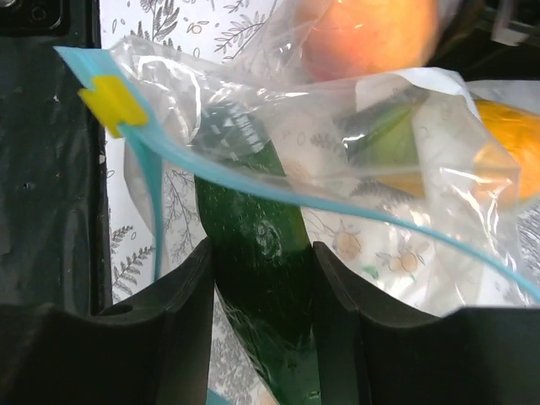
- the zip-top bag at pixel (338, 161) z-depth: 20 cm
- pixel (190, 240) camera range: 22 cm
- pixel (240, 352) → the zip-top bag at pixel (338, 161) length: 14 cm
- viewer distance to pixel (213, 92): 18 cm
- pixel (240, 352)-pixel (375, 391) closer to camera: pixel (375, 391)
